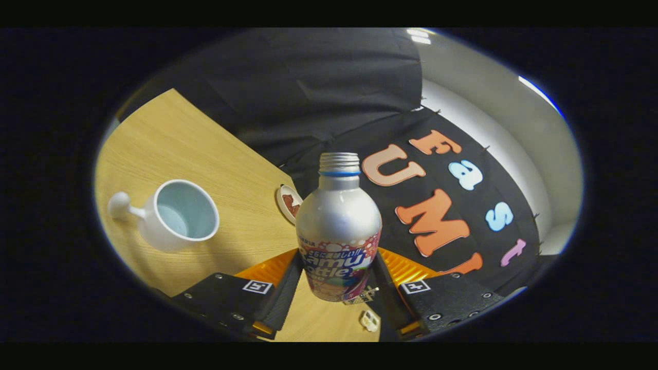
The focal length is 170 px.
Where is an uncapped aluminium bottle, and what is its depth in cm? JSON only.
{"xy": [339, 221], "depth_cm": 9.9}
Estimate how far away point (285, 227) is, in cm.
46.5
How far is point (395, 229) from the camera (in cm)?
69.4
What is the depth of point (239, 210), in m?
0.308
